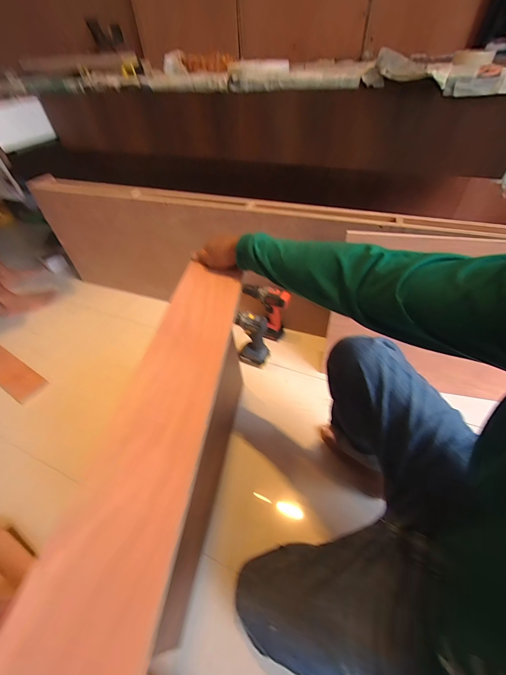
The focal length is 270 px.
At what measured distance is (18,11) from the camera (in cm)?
130.0

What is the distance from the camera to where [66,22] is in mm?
1269

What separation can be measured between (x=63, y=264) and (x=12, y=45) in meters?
1.105

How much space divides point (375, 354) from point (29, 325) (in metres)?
1.448

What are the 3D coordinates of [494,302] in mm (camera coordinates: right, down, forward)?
(227, -33, 258)

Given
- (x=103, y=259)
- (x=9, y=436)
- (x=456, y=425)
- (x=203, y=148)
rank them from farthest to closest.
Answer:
1. (x=103, y=259)
2. (x=203, y=148)
3. (x=9, y=436)
4. (x=456, y=425)

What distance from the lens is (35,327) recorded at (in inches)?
48.85

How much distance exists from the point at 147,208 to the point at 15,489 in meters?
0.975

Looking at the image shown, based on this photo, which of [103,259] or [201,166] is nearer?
[201,166]

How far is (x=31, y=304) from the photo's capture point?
131.7 centimetres

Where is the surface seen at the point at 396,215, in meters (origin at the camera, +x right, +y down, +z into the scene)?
(0.412, -0.350, 0.789)

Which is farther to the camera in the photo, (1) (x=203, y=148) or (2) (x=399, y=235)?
(1) (x=203, y=148)

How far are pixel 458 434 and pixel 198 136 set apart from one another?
1.169m

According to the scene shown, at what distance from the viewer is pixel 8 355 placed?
3.639ft

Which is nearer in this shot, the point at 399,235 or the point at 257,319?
the point at 399,235

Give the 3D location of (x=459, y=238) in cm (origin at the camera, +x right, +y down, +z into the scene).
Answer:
(49.1, -23.6, 65.3)

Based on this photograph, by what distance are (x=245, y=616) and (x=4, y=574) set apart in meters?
0.519

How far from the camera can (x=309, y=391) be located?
3.141 feet

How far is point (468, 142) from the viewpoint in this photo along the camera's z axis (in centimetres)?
68.6

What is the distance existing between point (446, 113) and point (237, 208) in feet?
1.839

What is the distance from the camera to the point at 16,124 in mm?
1048

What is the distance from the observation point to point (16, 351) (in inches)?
44.66

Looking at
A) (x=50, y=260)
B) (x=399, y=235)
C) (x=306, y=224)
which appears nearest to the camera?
(x=399, y=235)
